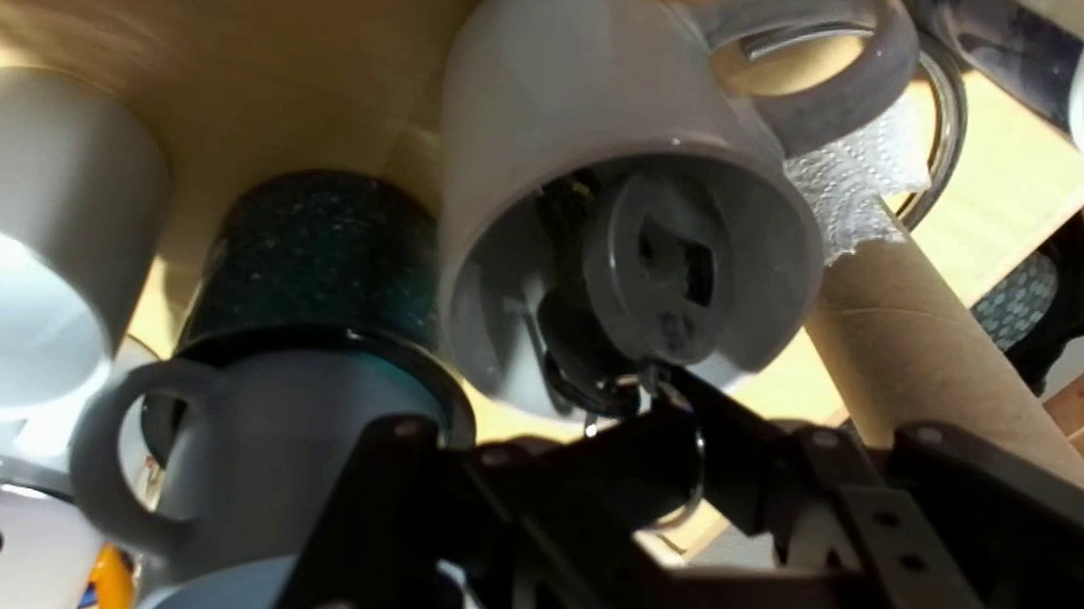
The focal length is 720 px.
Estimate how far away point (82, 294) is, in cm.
18.9
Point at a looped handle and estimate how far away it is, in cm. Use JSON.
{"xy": [810, 117], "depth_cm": 16.0}
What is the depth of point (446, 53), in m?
0.242
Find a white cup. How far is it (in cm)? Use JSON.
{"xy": [34, 158], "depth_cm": 20.1}
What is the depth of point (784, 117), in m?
0.162
